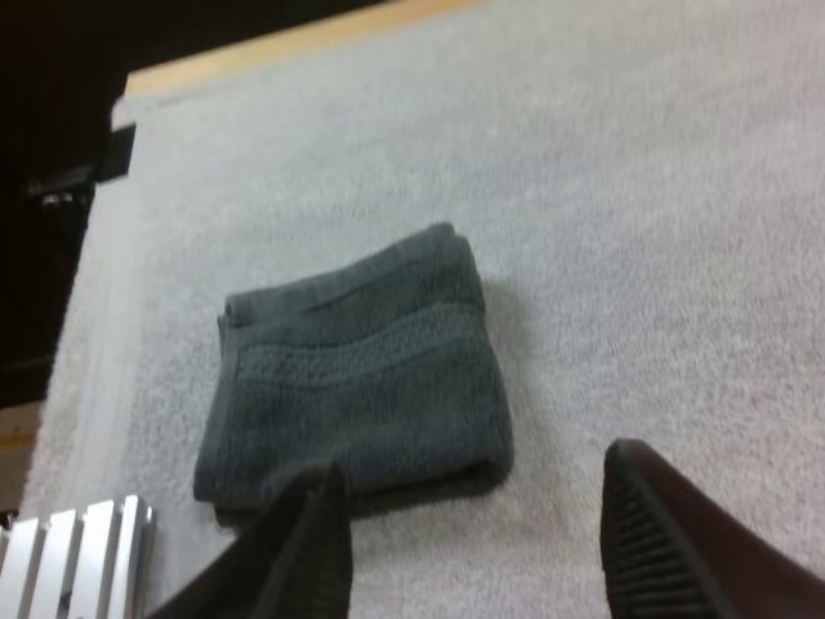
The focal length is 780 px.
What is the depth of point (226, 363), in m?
0.343
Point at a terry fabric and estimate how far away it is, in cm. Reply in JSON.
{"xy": [623, 151], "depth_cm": 40.5}
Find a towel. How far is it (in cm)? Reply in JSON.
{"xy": [359, 366], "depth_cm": 32.8}
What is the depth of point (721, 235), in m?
0.356
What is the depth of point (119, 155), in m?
0.533
